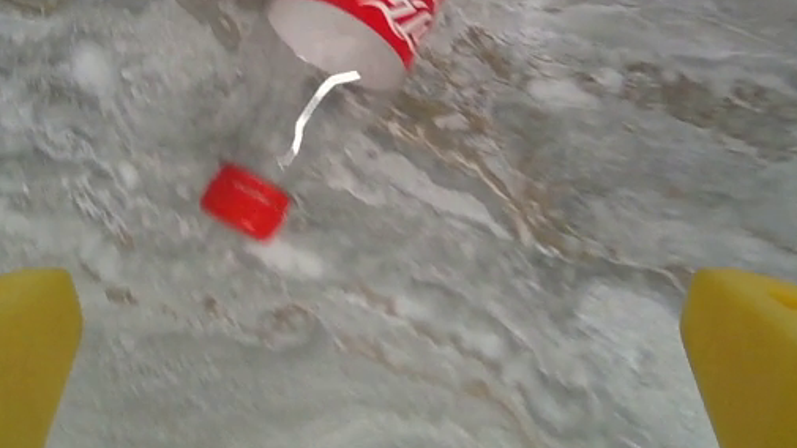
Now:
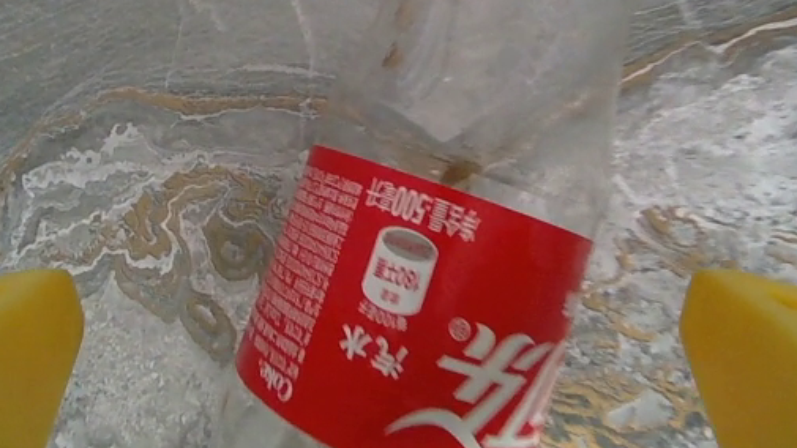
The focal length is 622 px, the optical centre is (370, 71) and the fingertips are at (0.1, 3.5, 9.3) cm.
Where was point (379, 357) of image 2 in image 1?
out of view
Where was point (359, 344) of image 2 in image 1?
out of view
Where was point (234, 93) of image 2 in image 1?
out of view
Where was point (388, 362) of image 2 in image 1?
out of view
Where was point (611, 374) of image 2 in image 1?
[440, 101]
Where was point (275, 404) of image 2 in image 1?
out of view
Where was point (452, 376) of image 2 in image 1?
out of view
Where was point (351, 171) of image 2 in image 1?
out of view
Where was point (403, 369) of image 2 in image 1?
out of view
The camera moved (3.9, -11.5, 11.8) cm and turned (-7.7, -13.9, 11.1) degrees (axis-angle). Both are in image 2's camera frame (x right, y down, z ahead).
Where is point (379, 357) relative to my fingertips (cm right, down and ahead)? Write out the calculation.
Match in image 1: out of view, so can't triangulate
Depth by eye ~ 9.9 cm
Right of the camera = (x - centre x) * depth / focal length = (379 - 370) * 9.9 / 622 = 0.1 cm
Down from the camera = (y - centre y) * depth / focal length = (357 - 71) * 9.9 / 622 = 4.6 cm
Offset = (right, down, depth) - fingertips = (0.1, 4.6, 9.9) - (0.1, 3.5, 9.3) = (0.0, 1.1, 0.6) cm
Would the fingertips close on that exact spot? maybe
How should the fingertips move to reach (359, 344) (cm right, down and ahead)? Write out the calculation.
Match in image 1: out of view, so can't triangulate
Depth by eye ~ 10.1 cm
Right of the camera = (x - centre x) * depth / focal length = (359 - 370) * 10.1 / 622 = -0.2 cm
Down from the camera = (y - centre y) * depth / focal length = (344 - 71) * 10.1 / 622 = 4.4 cm
Offset = (right, down, depth) - fingertips = (-0.2, 4.4, 10.1) - (0.1, 3.5, 9.3) = (-0.3, 0.9, 0.8) cm
Would the fingertips close on that exact spot? maybe
